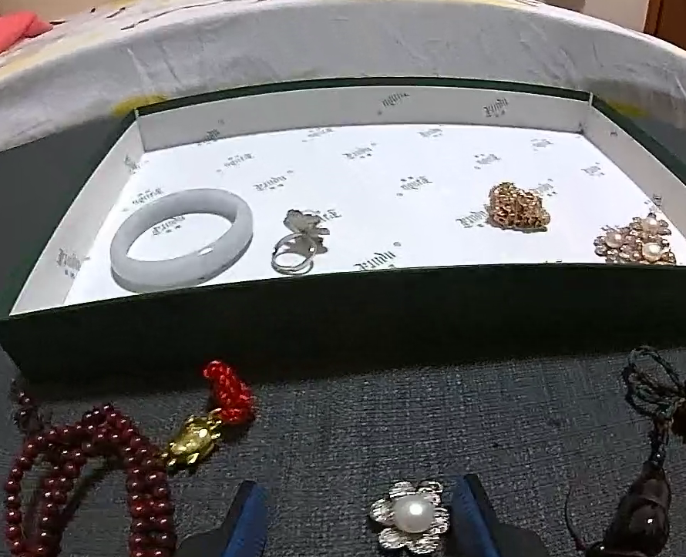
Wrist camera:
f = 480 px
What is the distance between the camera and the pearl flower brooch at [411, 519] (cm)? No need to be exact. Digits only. 11
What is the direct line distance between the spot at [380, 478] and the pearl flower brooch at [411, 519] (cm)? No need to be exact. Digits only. 2
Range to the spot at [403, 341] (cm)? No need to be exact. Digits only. 15
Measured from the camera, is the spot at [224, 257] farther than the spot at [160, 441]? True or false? True
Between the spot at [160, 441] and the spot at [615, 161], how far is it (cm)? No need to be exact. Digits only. 31
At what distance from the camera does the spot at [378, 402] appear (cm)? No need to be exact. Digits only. 14
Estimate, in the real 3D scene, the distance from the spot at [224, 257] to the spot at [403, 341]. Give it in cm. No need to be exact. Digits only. 8
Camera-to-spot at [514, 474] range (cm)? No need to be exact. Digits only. 12
